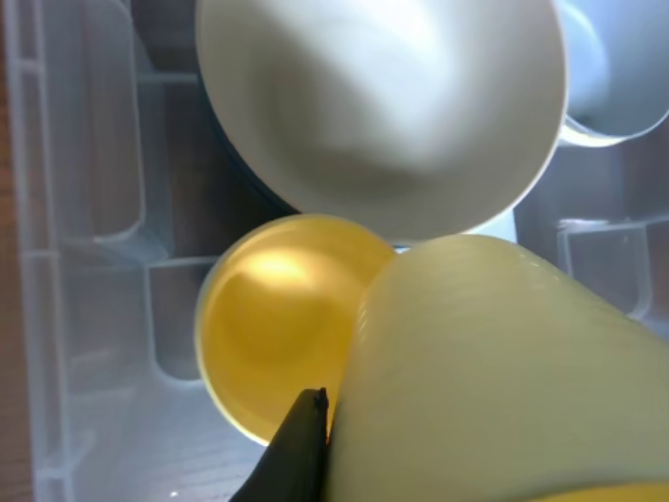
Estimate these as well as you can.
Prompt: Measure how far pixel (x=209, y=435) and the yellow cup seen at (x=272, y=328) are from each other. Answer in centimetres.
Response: Estimated: 8.9cm.

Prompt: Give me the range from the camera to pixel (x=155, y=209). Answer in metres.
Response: Looks like 0.252m.

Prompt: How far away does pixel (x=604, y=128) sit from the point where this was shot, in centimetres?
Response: Estimated at 30.1cm.

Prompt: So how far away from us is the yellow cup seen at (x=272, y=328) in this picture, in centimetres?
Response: Close to 21.4cm.

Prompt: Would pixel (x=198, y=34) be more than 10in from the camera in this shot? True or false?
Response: False.

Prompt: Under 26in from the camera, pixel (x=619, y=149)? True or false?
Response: True.

